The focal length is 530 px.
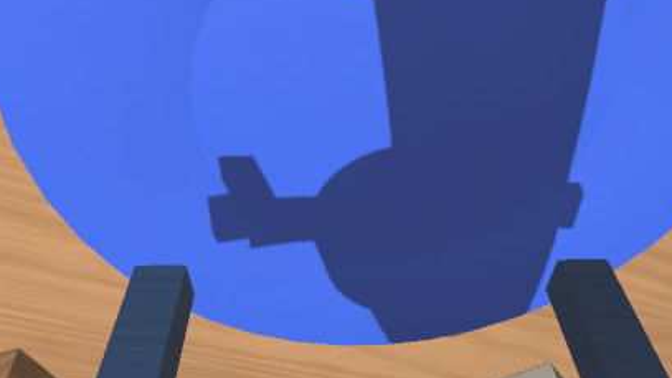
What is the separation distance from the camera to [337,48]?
0.163 metres

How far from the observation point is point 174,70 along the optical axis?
0.531 ft

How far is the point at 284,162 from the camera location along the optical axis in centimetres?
19.0

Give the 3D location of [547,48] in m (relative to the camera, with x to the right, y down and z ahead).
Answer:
(0.067, -0.044, 0.168)

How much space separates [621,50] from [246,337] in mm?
206

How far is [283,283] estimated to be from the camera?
22.5 cm

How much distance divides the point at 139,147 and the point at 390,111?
8.4 cm

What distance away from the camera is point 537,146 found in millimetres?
194

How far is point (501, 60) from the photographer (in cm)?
17.0

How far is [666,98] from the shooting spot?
17.8 cm

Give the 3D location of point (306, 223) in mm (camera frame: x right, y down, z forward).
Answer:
(-12, 14, 211)

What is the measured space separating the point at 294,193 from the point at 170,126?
52 mm

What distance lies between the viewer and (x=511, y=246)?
22.4 cm

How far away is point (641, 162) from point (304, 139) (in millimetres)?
125
